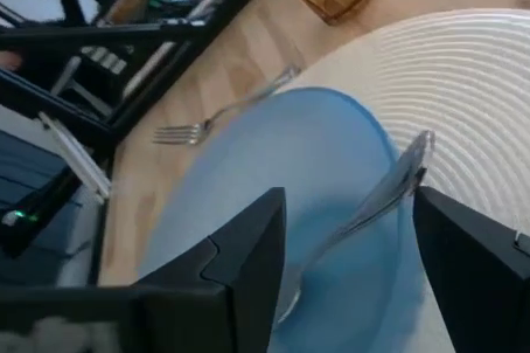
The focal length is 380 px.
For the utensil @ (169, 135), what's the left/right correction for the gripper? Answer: 200 mm to the left
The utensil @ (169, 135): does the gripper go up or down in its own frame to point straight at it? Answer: down
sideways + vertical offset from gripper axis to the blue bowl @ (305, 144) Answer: 21 mm to the left, 25 mm down
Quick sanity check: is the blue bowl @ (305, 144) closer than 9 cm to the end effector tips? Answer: no
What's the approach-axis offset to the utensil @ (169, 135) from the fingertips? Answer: about 346 mm
